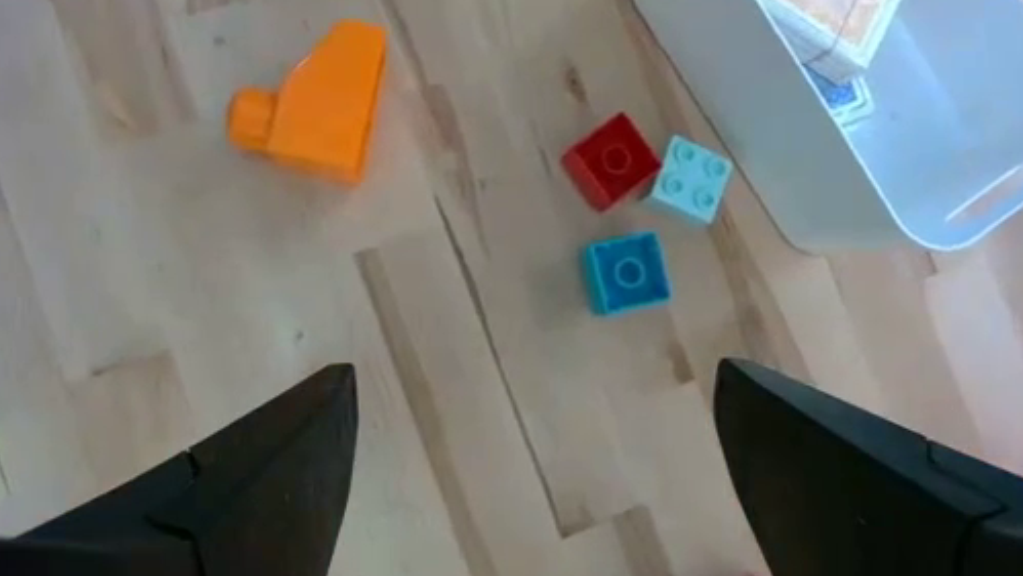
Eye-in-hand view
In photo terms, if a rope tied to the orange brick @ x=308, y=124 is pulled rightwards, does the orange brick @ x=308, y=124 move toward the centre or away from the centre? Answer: Toward the centre.
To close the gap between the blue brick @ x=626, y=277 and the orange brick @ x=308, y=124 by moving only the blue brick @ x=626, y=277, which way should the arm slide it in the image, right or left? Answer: Left.
